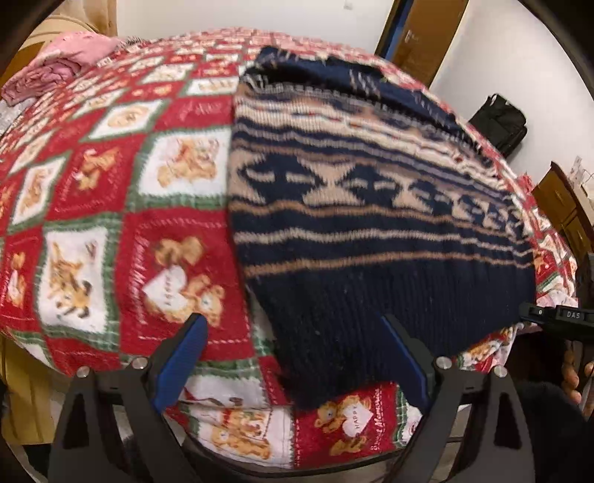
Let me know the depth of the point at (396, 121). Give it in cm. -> 23.4 cm.
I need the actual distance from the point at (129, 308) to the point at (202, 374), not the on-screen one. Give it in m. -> 0.058 m.
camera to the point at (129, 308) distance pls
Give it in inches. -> 4.2 in.
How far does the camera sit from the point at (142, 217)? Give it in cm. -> 12.6 cm.
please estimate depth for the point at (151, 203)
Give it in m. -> 0.130 m.
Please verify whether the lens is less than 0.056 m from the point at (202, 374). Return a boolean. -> False
